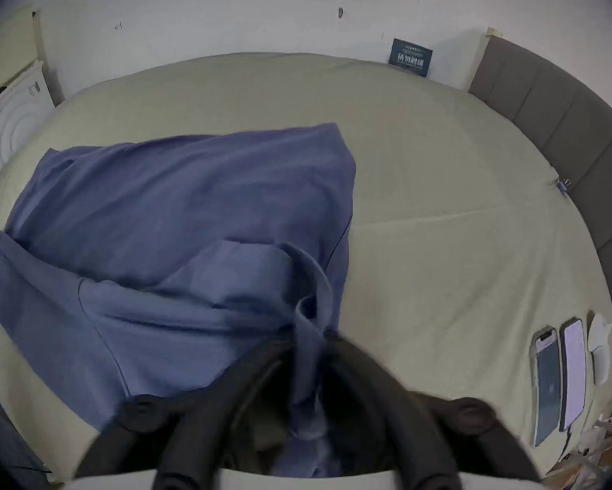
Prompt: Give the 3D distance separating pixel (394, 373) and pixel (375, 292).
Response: 64 mm

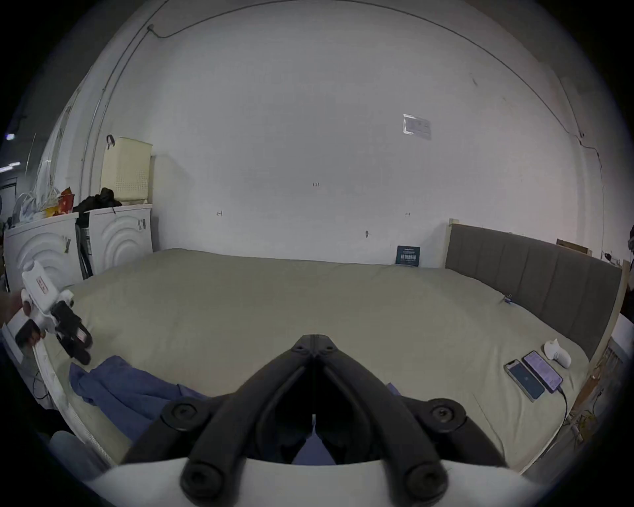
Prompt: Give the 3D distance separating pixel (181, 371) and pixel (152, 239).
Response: 1409 mm

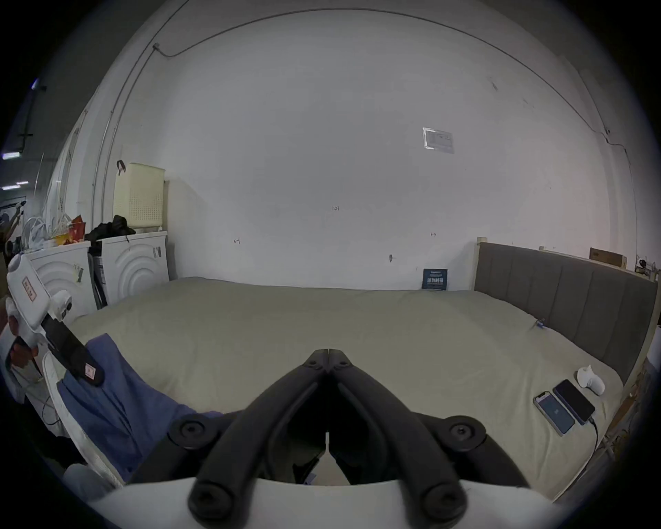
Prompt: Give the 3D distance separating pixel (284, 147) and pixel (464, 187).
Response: 1179 mm

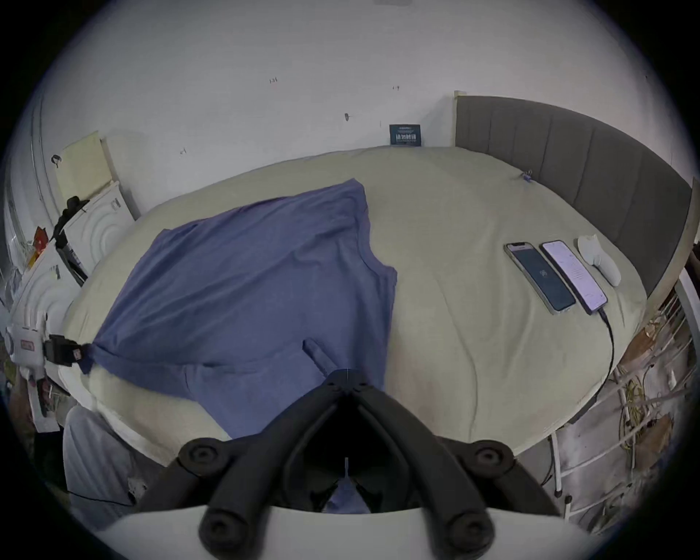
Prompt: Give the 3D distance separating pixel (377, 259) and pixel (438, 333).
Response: 132 mm

